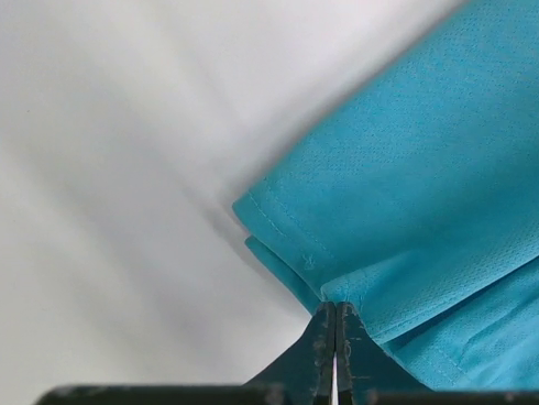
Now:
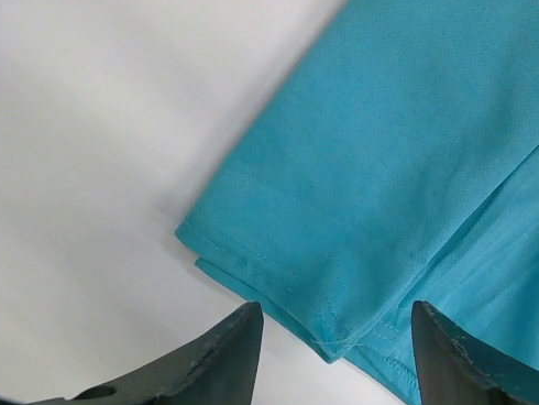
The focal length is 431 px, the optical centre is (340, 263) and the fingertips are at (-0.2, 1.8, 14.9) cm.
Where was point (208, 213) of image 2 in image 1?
[277, 191]
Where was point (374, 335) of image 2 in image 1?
[429, 365]
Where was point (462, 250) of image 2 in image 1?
out of view
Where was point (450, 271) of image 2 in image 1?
out of view
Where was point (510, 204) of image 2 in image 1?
out of view
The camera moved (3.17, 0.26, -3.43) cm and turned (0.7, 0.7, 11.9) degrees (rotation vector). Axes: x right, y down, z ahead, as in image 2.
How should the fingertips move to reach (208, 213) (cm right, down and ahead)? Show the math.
Same point in image 1: (277, 191)
Lens distortion: small
Without the rotation = (277, 191) rotated by (-0.7, -0.7, -11.9) degrees = (259, 211)
Parallax in x = 259 - 208 = 51 px
Pixels from centre = 259 - 340 = -81 px
Depth = (focal length * move right - pixels from centre * move ahead) / parallax = (431 * 3.17 - (-81) * (-3.43)) / 51 = (1366.27 - 277.83) / 51 = 1088.44 / 51 = 21.3 cm
Right of the camera = (x - centre x) * depth / focal length = (208 - 340) * 21.3 / 431 = -6.5 cm
Down from the camera = (y - centre y) * depth / focal length = (213 - 263) * 21.3 / 431 = -2.5 cm
Offset = (right, down, depth) - fingertips = (-6.5, -2.5, 21.3) - (-0.2, 1.8, 14.9) = (-6.3, -4.3, 6.4) cm
Is that point where the fingertips would close? no
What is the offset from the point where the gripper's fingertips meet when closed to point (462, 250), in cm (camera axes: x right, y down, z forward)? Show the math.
Same point in image 1: out of view, so can't triangulate
Estimated depth: about 22.1 cm
Right of the camera = (x - centre x) * depth / focal length = (462 - 340) * 22.1 / 431 = 6.3 cm
Down from the camera = (y - centre y) * depth / focal length = (250 - 263) * 22.1 / 431 = -0.7 cm
Offset = (right, down, depth) - fingertips = (6.3, -0.7, 22.1) - (-0.2, 1.8, 14.9) = (6.5, -2.5, 7.2) cm
Is that point where the fingertips would close? no
